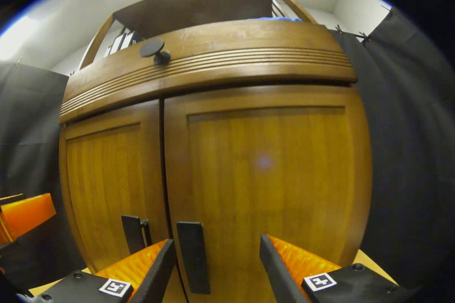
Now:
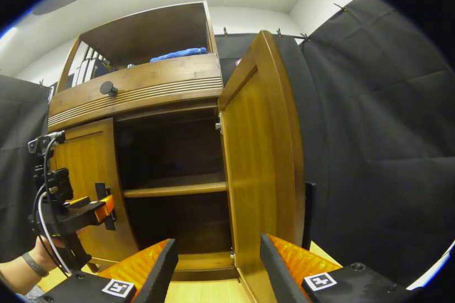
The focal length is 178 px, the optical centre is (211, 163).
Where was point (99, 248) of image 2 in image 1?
hidden
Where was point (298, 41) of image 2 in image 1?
[360, 40]
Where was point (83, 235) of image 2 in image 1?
[104, 269]
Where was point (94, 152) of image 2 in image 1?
[123, 154]
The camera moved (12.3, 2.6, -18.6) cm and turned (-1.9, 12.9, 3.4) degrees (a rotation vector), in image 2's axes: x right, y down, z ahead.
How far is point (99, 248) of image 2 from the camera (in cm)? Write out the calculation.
Same point in image 1: hidden, so can't triangulate
Depth by eye: about 43.1 cm
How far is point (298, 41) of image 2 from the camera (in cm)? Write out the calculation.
Same point in image 1: (360, 40)
Lens distortion: too large to triangulate
Depth by eye: about 83.6 cm
